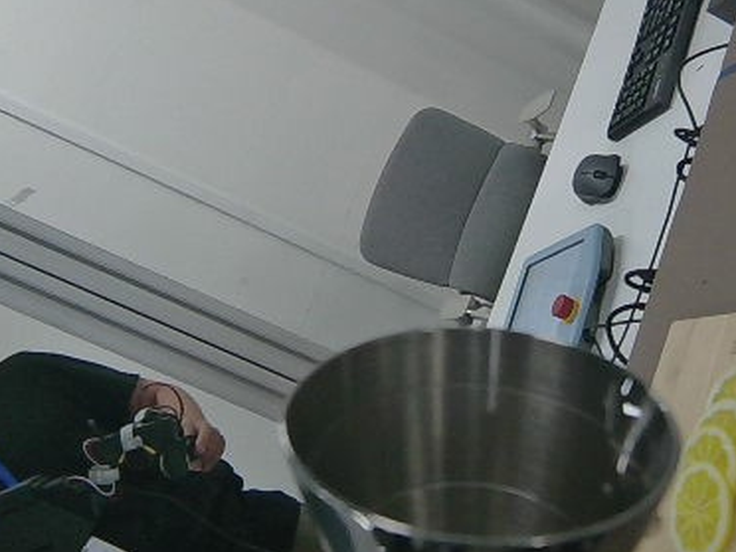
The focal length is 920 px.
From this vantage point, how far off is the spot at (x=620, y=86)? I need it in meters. The picture puts the spot at (x=620, y=86) at a depth of 1.36 metres.
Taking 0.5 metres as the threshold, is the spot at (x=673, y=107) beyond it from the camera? yes
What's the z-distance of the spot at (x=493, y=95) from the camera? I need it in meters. The camera is separated from the spot at (x=493, y=95) by 2.87 metres.
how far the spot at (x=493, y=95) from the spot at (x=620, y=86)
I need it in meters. The estimated distance from the spot at (x=620, y=86) to the spot at (x=493, y=95) is 1.54 metres.
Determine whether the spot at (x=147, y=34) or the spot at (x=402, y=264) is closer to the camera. In the depth comparison of the spot at (x=147, y=34) and the spot at (x=402, y=264), the closer one is the spot at (x=402, y=264).
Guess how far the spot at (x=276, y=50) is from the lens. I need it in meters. The depth of the spot at (x=276, y=50) is 2.73 metres.
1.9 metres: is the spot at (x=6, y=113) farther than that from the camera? yes
